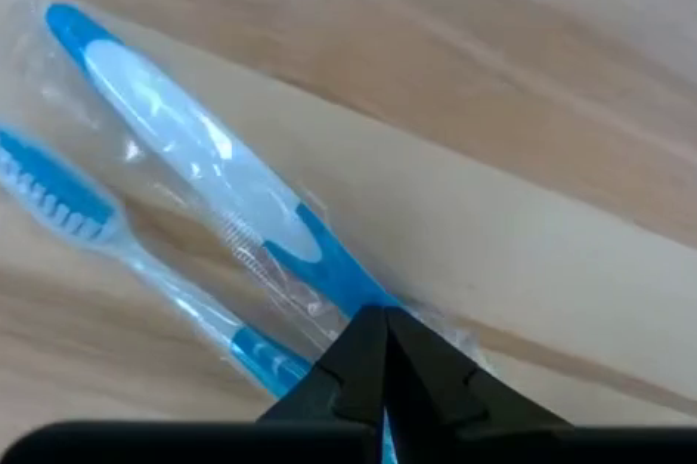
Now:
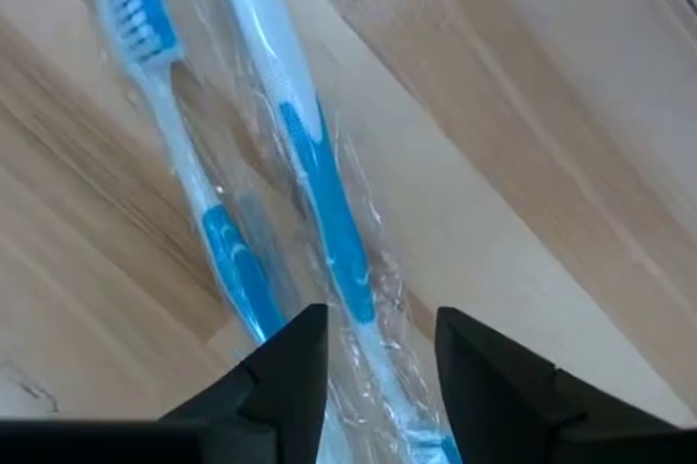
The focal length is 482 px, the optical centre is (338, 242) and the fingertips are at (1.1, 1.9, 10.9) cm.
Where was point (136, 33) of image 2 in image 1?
[69, 222]
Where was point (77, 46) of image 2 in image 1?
[27, 242]
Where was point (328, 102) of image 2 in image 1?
[299, 183]
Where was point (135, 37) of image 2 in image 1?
[71, 225]
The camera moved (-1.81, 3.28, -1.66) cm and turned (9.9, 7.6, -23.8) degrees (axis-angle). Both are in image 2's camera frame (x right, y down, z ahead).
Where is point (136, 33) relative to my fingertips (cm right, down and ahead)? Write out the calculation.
Same point in image 1: (69, 222)
Lens distortion: small
Corrected for the turn = (69, 222) rotated by (-9.9, -7.6, 23.8) degrees = (1, 176)
Shift in y = 176 - 33 = 143 px
Pixels from centre = 176 - 242 = -66 px
Depth = (focal length * move down - pixels from centre * move ahead) / shift = (482 * 3.28 - (-66) * (-1.66)) / 143 = (1580.96 - 109.56) / 143 = 1471.4 / 143 = 10.3 cm
Right of the camera = (x - centre x) * depth / focal length = (136 - 338) * 10.3 / 482 = -4.3 cm
Down from the camera = (y - centre y) * depth / focal length = (33 - 242) * 10.3 / 482 = -4.5 cm
Offset = (right, down, depth) - fingertips = (-4.3, -4.5, 10.3) - (1.1, 1.9, 10.9) = (-5.4, -6.4, -0.6) cm
If I closed now, would that point be between the fingertips? no
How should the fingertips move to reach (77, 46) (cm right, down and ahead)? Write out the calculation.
Same point in image 1: (27, 242)
Lens distortion: small
Corrected for the turn = (27, 242) rotated by (-9.9, -7.6, 23.8) degrees = (-55, 176)
Shift in x = -55 - 77 = -132 px
Pixels from centre = -55 - 338 = -393 px
Depth = (focal length * move right - pixels from centre * move ahead) / shift = (482 * (-1.81) - (-393) * (-1.66)) / (-132) = (-872.42 - 652.38) / (-132) = -1524.8 / (-132) = 11.6 cm
Right of the camera = (x - centre x) * depth / focal length = (77 - 338) * 11.6 / 482 = -6.3 cm
Down from the camera = (y - centre y) * depth / focal length = (46 - 242) * 11.6 / 482 = -4.7 cm
Offset = (right, down, depth) - fingertips = (-6.3, -4.7, 11.6) - (1.1, 1.9, 10.9) = (-7.4, -6.6, 0.7) cm
If I closed now, would that point be between the fingertips? no
